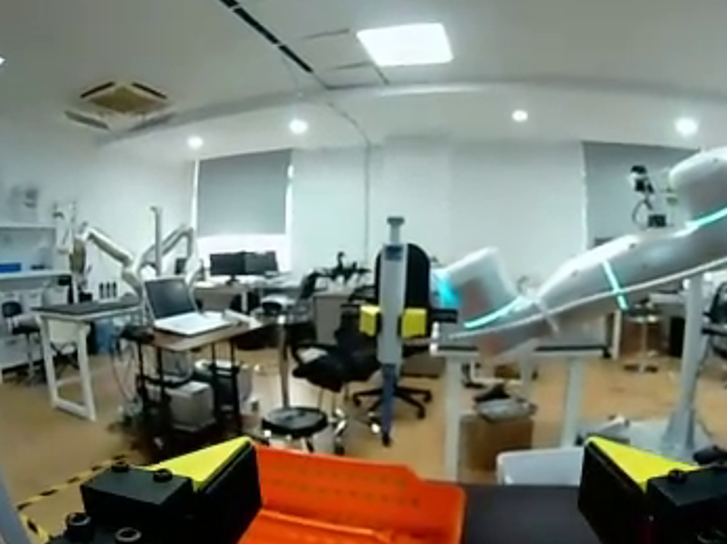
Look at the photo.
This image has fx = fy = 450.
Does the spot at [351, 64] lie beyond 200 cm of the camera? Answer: yes
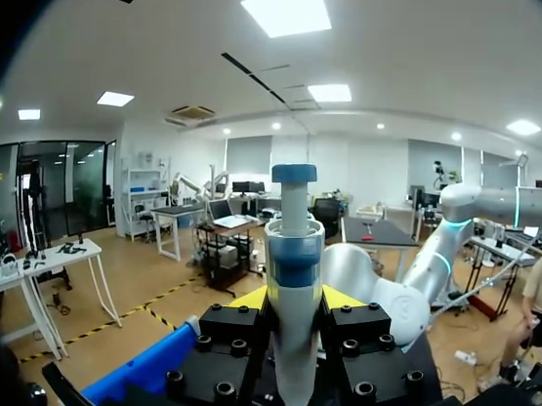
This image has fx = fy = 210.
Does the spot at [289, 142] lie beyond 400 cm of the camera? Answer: yes
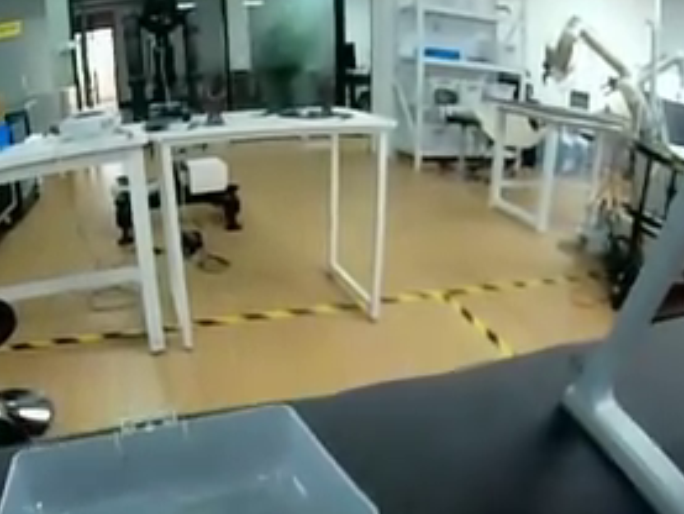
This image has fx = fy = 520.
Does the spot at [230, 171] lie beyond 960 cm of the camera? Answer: no
